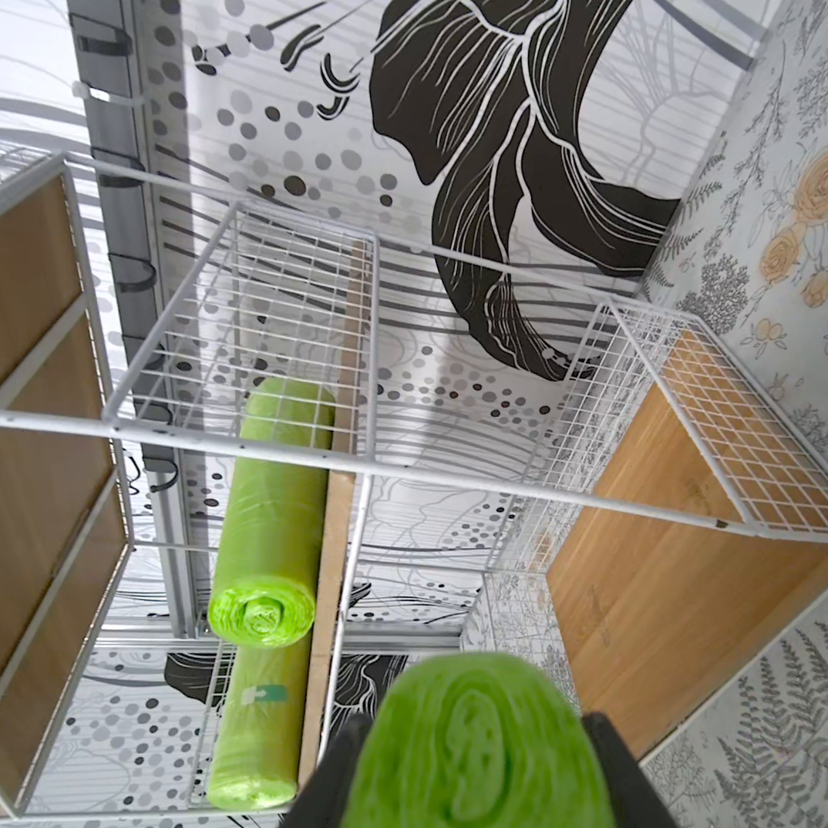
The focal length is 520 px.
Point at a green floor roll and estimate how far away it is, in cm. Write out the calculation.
Location: (476, 819)
Edge pixels: (353, 780), (604, 780)
Size in the image = 604 - 353 = 251 px
Actual size: about 3.6 cm
Distance from the camera = focal length * actual size / size in the image = 520 * 3.6 / 251 = 7.5 cm
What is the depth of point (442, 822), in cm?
7.2
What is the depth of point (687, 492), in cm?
35.7
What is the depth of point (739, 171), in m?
0.358
